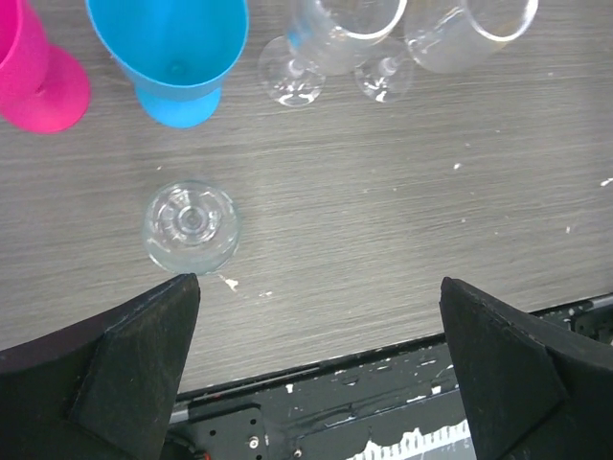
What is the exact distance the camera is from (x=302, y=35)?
0.263 metres

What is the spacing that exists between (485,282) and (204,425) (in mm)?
348

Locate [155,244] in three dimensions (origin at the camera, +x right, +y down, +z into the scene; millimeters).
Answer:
(-122, 12, 341)

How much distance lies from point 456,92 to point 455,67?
0.155 metres

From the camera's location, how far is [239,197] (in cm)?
40.5

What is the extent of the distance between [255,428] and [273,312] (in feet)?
0.395

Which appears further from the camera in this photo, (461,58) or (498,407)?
(461,58)

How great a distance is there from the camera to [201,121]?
1.275 feet

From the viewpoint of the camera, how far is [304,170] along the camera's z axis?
0.419 metres

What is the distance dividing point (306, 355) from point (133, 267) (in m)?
0.193

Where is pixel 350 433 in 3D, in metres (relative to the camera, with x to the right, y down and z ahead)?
(0.049, 0.225, 0.452)

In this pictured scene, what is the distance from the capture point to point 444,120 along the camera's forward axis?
0.454 m

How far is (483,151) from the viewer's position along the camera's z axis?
470mm

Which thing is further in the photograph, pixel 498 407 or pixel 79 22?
pixel 79 22

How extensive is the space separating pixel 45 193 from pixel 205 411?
25.0 centimetres

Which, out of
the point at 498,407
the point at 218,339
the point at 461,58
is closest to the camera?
the point at 498,407

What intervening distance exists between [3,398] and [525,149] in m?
0.538

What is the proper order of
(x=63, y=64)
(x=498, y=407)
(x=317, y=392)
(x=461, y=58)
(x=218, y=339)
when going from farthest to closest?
(x=317, y=392), (x=218, y=339), (x=63, y=64), (x=461, y=58), (x=498, y=407)

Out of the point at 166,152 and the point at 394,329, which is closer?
the point at 166,152

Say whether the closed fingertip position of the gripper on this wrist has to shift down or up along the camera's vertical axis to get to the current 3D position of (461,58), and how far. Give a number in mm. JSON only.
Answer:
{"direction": "up", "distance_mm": 143}

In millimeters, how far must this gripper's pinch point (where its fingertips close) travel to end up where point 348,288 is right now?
299

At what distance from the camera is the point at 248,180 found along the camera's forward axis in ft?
1.332

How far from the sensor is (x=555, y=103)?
490mm

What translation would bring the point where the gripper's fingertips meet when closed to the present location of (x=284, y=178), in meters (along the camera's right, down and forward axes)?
(-0.025, -0.070, 0.265)

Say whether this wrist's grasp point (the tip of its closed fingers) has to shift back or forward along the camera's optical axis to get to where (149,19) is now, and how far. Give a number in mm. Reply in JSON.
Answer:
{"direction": "forward", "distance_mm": 141}

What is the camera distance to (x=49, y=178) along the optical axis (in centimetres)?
36.4

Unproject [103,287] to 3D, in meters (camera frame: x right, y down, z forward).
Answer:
(-0.183, 0.053, 0.382)
